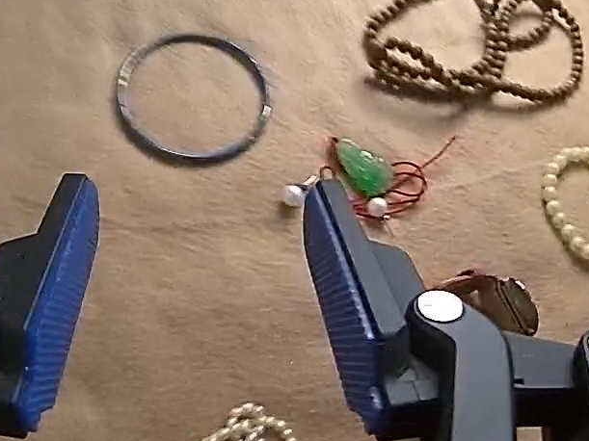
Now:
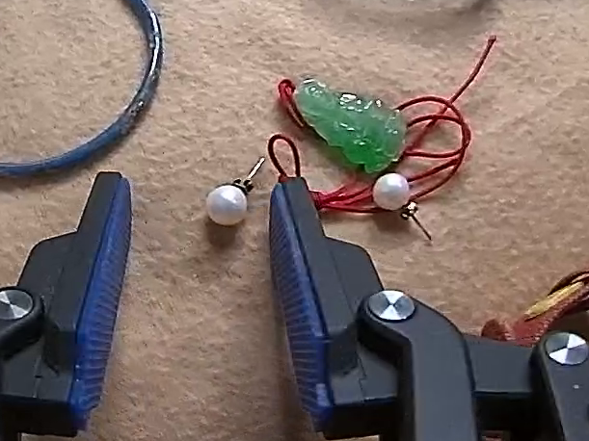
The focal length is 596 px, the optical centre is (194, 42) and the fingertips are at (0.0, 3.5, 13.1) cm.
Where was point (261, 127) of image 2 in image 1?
[316, 159]
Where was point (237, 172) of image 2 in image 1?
[299, 180]
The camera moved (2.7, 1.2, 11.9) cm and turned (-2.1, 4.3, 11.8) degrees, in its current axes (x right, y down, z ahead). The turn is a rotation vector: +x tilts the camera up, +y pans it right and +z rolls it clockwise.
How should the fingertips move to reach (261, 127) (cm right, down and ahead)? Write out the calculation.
Match in image 1: (316, 159)
Lens distortion: too large to triangulate
Depth ≈ 13.9 cm
Right of the camera = (x - centre x) * depth / focal length = (261 - 194) * 13.9 / 596 = 1.6 cm
Down from the camera = (y - centre y) * depth / focal length = (127 - 42) * 13.9 / 596 = 2.0 cm
Offset = (right, down, depth) - fingertips = (1.6, 2.0, 13.9) - (0.0, 3.5, 13.1) = (1.6, -1.5, 0.8) cm
Between the fingers? maybe
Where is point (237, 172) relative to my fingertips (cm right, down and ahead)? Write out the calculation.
Match in image 1: (299, 180)
Lens distortion: too large to triangulate
Depth ≈ 13.2 cm
Right of the camera = (x - centre x) * depth / focal length = (237 - 194) * 13.2 / 596 = 1.0 cm
Down from the camera = (y - centre y) * depth / focal length = (172 - 42) * 13.2 / 596 = 2.9 cm
Offset = (right, down, depth) - fingertips = (1.0, 2.9, 13.2) - (0.0, 3.5, 13.1) = (1.0, -0.6, 0.1) cm
Between the fingers? yes
